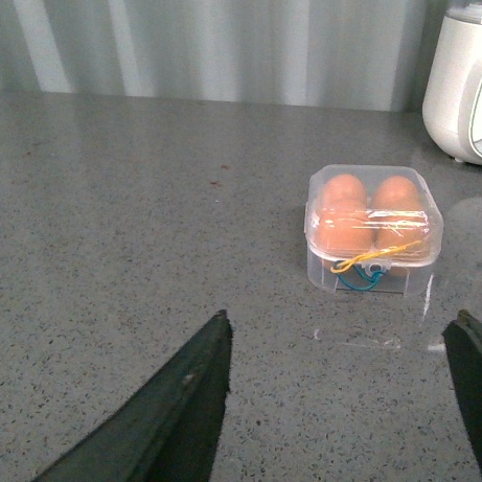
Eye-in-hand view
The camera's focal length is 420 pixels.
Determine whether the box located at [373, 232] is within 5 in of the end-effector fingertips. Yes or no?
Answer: no
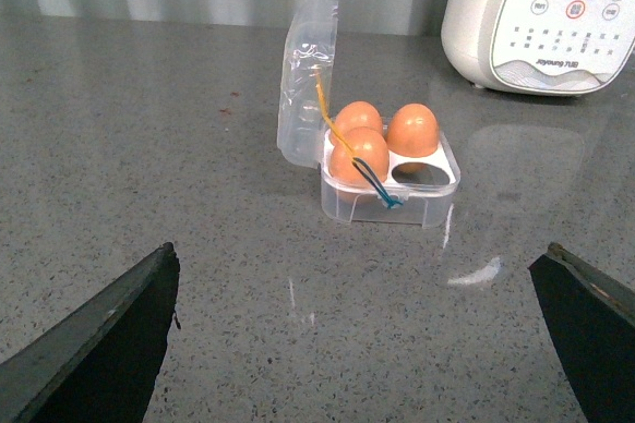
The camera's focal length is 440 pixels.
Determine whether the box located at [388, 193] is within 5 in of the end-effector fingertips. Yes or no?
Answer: no
